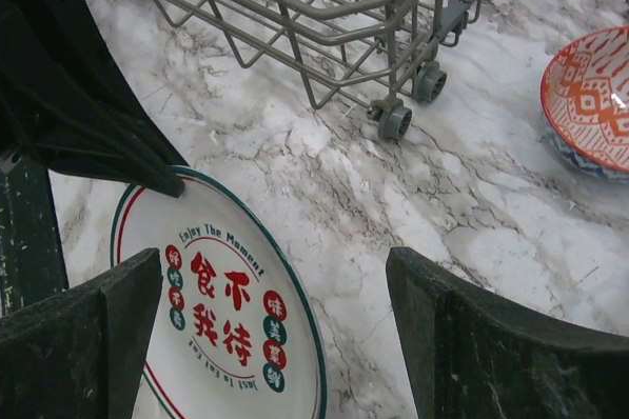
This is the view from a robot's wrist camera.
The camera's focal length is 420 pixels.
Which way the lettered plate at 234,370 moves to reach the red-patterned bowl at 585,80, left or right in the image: right.
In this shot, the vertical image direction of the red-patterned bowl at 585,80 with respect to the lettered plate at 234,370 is up.
